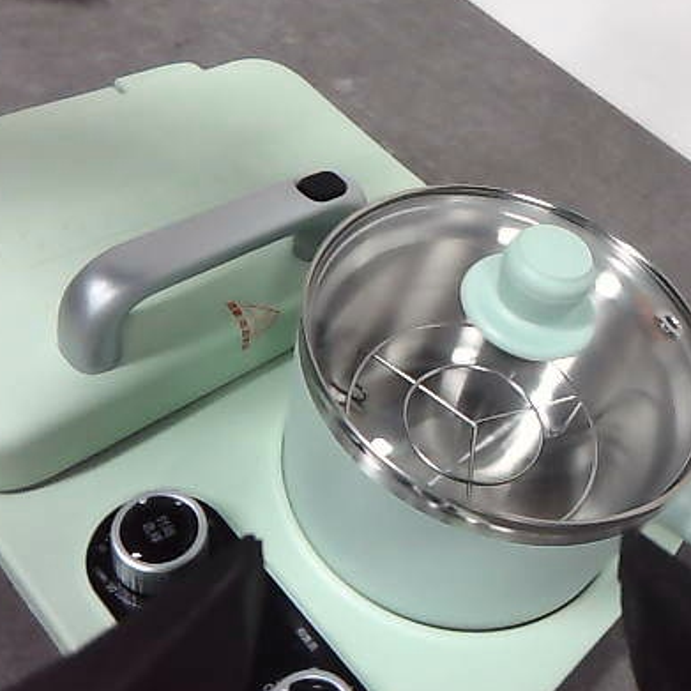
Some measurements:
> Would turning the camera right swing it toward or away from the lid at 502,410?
toward
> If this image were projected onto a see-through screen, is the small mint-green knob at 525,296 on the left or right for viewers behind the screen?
left
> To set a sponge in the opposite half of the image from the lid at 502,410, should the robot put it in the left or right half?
left
